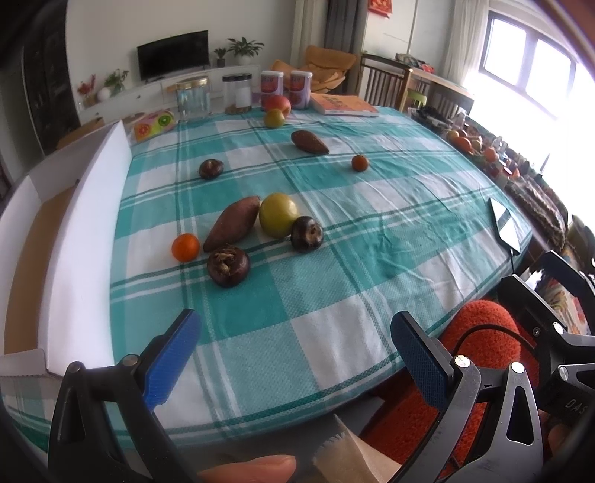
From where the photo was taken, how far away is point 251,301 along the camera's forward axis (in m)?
0.223

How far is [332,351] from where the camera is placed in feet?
0.646

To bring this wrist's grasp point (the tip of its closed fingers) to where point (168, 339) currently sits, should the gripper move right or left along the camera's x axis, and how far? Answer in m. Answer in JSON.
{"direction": "left", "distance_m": 0.052}

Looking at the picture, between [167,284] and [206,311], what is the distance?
2.37 inches

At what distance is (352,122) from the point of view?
1.855 ft

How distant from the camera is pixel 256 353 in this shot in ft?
0.628

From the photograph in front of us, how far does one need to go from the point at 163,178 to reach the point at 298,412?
401 millimetres

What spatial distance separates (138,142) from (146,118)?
3.36 inches

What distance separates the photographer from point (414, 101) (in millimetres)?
1787

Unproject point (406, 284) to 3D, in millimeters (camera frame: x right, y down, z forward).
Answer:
(133, 46, 247)

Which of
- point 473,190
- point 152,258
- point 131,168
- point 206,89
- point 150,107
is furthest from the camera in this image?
point 150,107

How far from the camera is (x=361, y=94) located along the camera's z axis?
6.728 ft

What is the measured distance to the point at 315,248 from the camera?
261 mm

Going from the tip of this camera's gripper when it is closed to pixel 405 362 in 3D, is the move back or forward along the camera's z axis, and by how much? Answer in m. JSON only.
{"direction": "back", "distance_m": 0.044}

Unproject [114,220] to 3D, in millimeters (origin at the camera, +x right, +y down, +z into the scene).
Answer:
(-276, -39, 271)

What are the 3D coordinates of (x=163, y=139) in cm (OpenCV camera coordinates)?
(-32.4, -26.3, 45.4)

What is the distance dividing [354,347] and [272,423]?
0.106m

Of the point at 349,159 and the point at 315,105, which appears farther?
the point at 315,105

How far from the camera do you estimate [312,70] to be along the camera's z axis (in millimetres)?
1851

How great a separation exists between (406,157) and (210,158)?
42.8 cm

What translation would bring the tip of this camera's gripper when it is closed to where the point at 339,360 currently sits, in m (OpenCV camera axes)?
(0.042, 0.071, 0.061)

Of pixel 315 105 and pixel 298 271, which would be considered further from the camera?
pixel 315 105

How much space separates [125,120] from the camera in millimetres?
1788

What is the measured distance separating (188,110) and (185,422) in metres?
0.651

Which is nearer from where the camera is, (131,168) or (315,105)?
(131,168)

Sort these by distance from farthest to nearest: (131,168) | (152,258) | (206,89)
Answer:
(206,89) → (131,168) → (152,258)

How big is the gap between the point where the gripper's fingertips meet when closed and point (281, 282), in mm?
110
